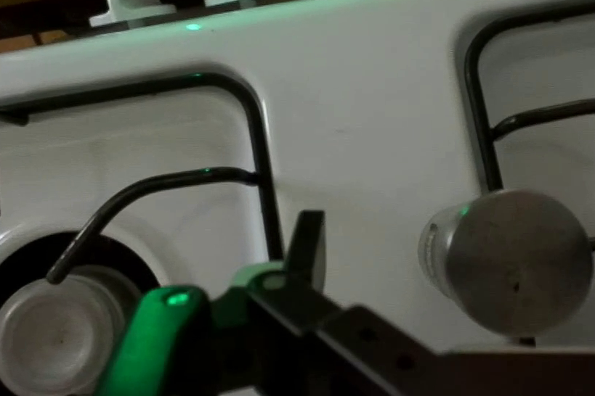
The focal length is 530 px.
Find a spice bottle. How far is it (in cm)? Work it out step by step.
Location: (517, 262)
Edges: (463, 310), (560, 202)
Apparent size = √((560 − 463)² + (310 − 202)²) = 145 px
Real size ≈ 4.3 cm
Distance = focal length × real size ÷ apparent size = 530 × 4.3 ÷ 145 = 15.7 cm
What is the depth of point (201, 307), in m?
0.105
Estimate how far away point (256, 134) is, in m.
0.261
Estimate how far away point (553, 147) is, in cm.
27.6
